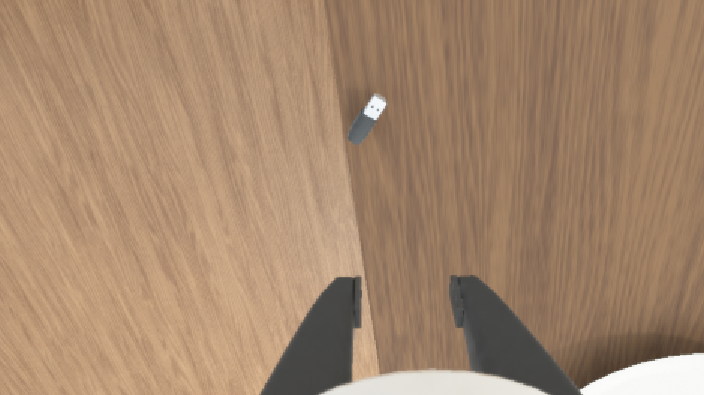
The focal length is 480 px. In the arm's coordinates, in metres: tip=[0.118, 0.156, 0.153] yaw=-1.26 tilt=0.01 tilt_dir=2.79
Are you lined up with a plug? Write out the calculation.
Plug: at (366, 118)
Going straight down, the gripper lands at: (391, 109)
Error right in the picture ≈ -0.015 m
Error up in the picture ≈ 0.000 m
Picture right, in the arm's axes = (cos(yaw), sin(yaw)) = (cos(-1.26), sin(-1.26)) = (0.306, -0.952)
Picture up, in the arm's axes = (-sin(yaw), cos(yaw)) = (0.952, 0.306)
Move = error right × picture right + error up × picture up = -0.015 × (0.306, -0.952) + 0.000 × (0.952, 0.306) = (-0.005, 0.014) m
Goal = tip + move = (0.118, 0.156) + (-0.005, 0.014) = (0.113, 0.170) m
Length of the move = √((-0.005)² + 0.014²) = 0.015 m
Lined up (within 0.02 m)? 0.015 < 0.02, so yes
